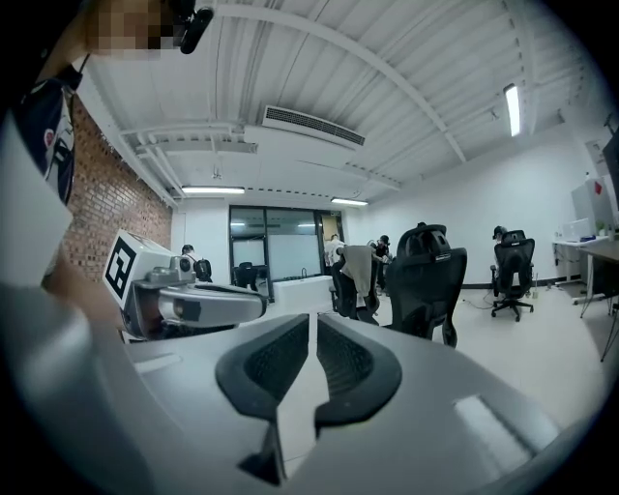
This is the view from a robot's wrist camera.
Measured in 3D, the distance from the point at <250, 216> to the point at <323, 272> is 2.61 m.
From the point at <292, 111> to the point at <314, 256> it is 3.58 m.
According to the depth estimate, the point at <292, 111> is 1.30 m from the camera.
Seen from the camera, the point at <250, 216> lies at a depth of 3.77 m.
